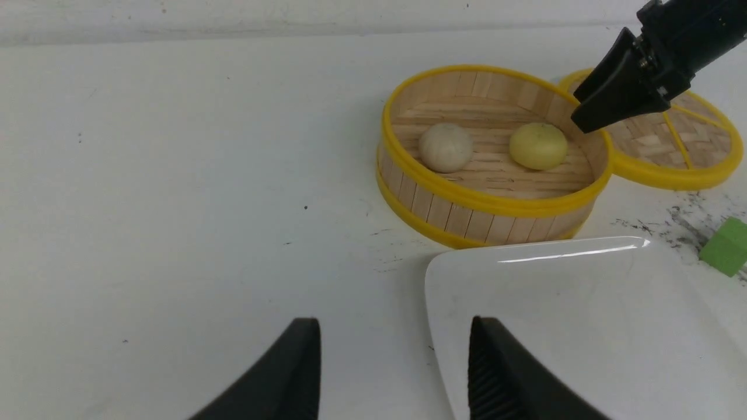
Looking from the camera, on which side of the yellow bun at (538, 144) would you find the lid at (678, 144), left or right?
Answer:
Right.
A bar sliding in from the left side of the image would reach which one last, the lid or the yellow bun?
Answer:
The lid.
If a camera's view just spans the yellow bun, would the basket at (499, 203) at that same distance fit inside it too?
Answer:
No.
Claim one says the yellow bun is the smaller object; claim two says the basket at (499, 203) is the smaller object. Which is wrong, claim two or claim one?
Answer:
Claim two.
